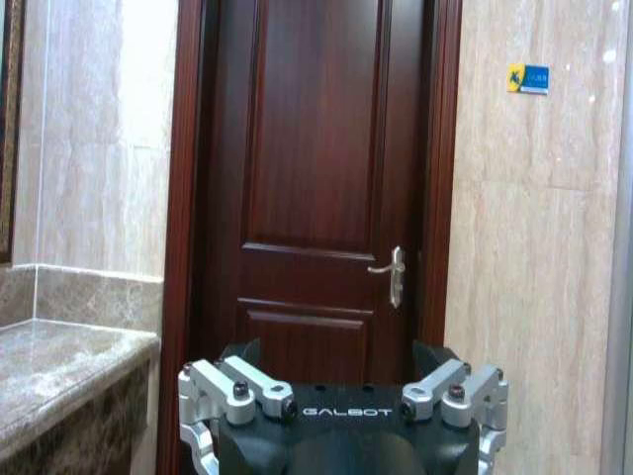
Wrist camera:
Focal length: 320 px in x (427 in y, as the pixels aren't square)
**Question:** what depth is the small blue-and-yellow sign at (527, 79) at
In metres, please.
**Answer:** The camera is 0.950 m from the small blue-and-yellow sign at (527, 79).

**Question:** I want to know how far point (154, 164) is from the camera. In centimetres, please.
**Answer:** About 93.4 cm from the camera.

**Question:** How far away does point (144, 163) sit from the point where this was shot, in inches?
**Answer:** I'd say 36.7 in.

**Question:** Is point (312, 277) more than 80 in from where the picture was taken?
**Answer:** no

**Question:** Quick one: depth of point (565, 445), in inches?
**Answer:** Point (565, 445) sits about 37.3 in away.

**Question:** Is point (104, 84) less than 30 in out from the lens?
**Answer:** no

